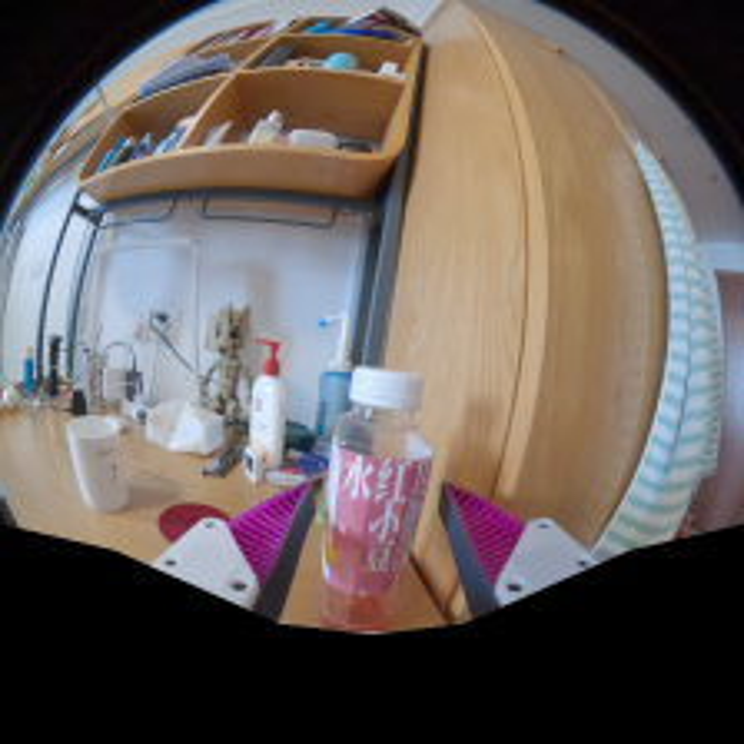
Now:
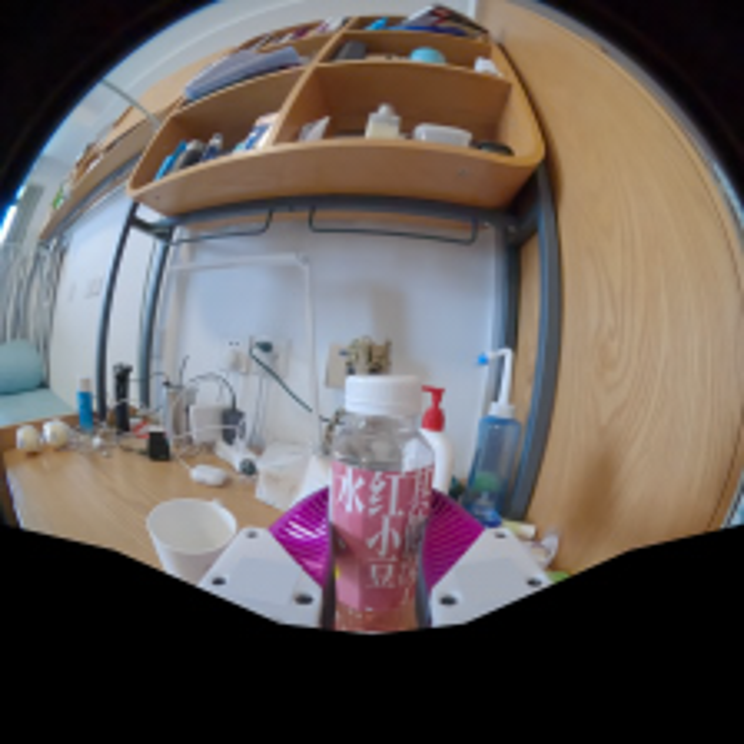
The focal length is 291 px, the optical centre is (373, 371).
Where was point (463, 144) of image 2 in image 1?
[327, 145]
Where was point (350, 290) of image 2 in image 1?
[231, 267]
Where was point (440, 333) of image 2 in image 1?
[303, 304]
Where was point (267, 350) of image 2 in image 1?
[163, 320]
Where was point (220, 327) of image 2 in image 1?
[129, 300]
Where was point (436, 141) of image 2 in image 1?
[304, 144]
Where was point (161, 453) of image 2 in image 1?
[80, 408]
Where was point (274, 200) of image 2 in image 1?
[179, 192]
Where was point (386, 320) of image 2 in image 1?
[259, 293]
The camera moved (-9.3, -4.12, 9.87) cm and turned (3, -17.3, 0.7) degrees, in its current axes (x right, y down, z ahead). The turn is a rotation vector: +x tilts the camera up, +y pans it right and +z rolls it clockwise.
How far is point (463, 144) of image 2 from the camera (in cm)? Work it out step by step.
Same point in image 1: (327, 145)
Lens distortion: too large to triangulate
Depth by eye ≈ 29.5 cm
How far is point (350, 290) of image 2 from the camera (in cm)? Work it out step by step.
Same point in image 1: (231, 267)
Lens distortion: too large to triangulate
Depth by eye ≈ 56.8 cm
